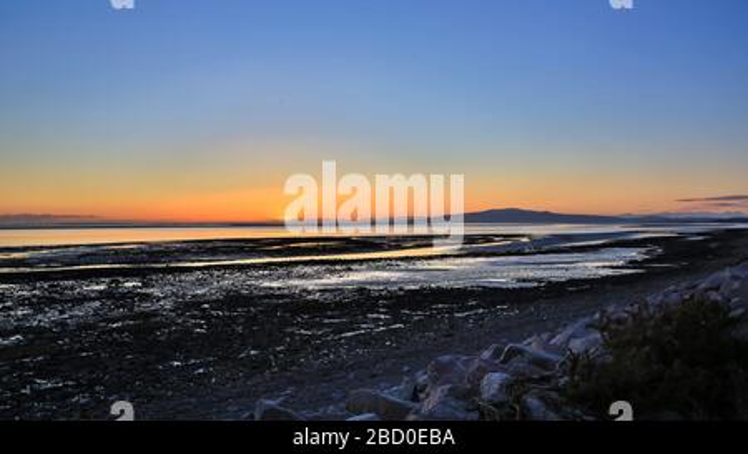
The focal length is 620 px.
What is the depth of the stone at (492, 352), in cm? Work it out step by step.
Opposite edges: (480, 354), (502, 354)
True span ≈ 28.1 cm
Span in pixels = 502 − 480 = 22 px
Depth = focal length × true span / span in pixels = 620 × 28.1 / 22 = 791.9 cm
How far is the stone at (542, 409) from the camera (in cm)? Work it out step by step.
Opposite edges: (527, 394), (558, 420)
True span ≈ 30.8 cm
Span in pixels = √((558 − 527)² + (420 − 394)²) = 40 px
Depth = focal length × true span / span in pixels = 620 × 30.8 / 40 = 477.4 cm
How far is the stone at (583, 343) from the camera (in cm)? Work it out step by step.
Opposite edges: (569, 348), (601, 339)
True span ≈ 38.2 cm
Span in pixels = √((601 − 569)² + (348 − 339)²) = 33 px
Depth = focal length × true span / span in pixels = 620 × 38.2 / 33 = 717.7 cm
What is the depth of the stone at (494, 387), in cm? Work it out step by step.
Opposite edges: (479, 383), (510, 383)
True span ≈ 27.1 cm
Span in pixels = 510 − 479 = 31 px
Depth = focal length × true span / span in pixels = 620 × 27.1 / 31 = 542.0 cm
